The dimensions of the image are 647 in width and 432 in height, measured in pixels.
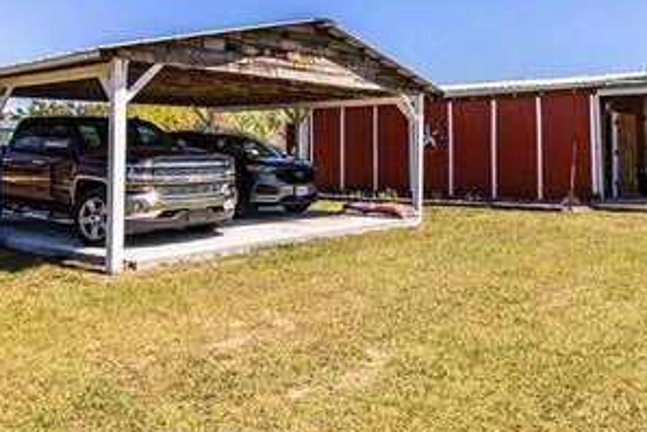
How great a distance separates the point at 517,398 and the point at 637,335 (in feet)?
5.92

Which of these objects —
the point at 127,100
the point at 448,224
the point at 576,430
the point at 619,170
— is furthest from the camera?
the point at 619,170

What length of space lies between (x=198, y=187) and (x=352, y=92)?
4264 millimetres

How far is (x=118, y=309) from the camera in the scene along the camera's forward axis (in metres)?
6.75

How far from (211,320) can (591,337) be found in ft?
10.5

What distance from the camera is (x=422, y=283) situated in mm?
7698

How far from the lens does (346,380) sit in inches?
185

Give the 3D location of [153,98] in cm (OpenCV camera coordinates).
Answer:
(-383, -269, 1560)

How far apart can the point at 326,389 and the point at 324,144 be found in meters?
16.8

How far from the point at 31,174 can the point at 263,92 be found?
15.3ft

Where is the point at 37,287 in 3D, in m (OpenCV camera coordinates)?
(-3.07, 0.73, 7.80)

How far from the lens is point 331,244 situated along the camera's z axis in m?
10.6

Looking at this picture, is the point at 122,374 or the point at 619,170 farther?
the point at 619,170

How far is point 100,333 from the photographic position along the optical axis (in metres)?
5.95

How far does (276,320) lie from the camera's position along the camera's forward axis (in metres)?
6.28

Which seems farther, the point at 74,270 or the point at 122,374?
the point at 74,270

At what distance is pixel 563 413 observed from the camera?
13.2ft

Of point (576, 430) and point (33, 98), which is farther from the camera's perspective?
point (33, 98)

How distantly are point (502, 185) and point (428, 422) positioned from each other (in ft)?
47.1

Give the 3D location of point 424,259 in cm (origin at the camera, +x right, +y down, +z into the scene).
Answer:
(135, 54, 922)

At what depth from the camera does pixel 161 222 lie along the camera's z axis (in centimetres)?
968

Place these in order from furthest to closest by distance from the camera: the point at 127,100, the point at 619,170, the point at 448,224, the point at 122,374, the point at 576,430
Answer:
the point at 619,170 > the point at 448,224 > the point at 127,100 > the point at 122,374 > the point at 576,430

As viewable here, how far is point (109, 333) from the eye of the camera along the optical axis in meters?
5.94
